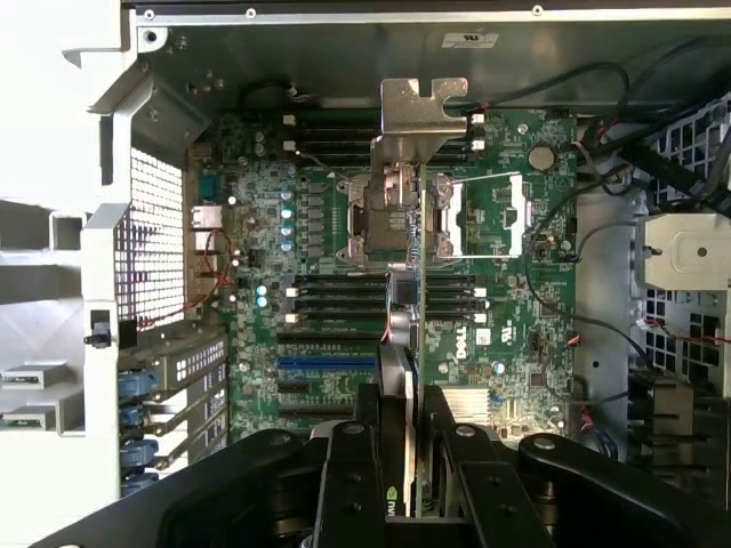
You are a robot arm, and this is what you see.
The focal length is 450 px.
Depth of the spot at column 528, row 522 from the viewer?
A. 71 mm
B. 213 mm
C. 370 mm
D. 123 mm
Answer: A. 71 mm
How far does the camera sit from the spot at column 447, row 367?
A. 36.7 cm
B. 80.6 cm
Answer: A. 36.7 cm
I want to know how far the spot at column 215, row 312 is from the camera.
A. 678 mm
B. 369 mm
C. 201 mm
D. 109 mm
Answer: B. 369 mm
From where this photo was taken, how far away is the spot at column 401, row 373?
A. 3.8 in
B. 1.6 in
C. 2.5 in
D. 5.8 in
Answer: D. 5.8 in
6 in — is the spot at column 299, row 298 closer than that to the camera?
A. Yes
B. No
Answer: B. No
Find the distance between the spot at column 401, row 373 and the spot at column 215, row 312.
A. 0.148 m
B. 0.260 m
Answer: B. 0.260 m
